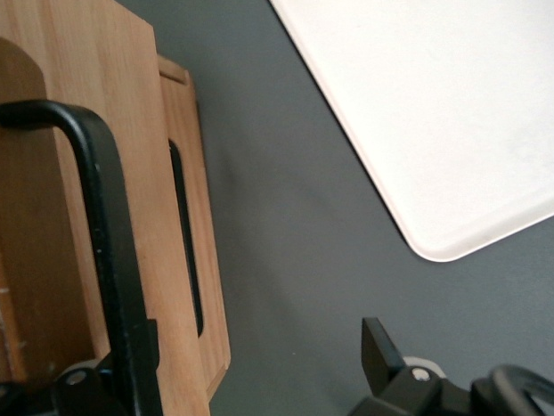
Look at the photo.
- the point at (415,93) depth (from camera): 331 mm
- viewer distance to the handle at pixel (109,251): 107 mm
